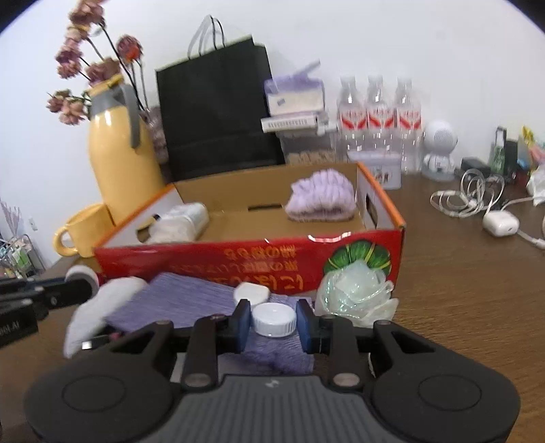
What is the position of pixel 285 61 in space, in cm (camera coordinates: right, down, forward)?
(2.7, -40.7, 45.1)

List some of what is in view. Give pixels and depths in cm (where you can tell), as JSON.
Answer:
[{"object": "clear mesh pouf", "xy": [354, 290]}, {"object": "black bag", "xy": [218, 112], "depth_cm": 45.2}, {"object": "white cap", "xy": [273, 319], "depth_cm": 12.5}, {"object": "purple cloth", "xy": [184, 300], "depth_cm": 18.7}]

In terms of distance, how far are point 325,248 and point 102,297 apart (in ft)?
0.713

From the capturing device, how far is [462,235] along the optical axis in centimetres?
26.8

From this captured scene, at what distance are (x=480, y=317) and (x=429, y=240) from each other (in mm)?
132

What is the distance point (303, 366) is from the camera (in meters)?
0.127

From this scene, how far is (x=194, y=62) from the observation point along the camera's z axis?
40.4 centimetres

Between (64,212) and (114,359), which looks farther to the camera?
(64,212)

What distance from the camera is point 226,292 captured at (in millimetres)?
208

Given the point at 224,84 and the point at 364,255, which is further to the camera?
the point at 224,84

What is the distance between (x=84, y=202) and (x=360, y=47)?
108.4 centimetres

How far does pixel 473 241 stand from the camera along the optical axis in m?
0.251

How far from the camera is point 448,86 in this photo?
383mm

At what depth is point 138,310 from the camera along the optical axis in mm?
164

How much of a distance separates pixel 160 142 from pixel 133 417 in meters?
0.595

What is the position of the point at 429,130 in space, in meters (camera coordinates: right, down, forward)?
(0.329, -0.243, 0.423)

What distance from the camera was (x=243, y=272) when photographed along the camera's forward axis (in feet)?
0.711

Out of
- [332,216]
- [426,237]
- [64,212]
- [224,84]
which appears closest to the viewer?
[426,237]
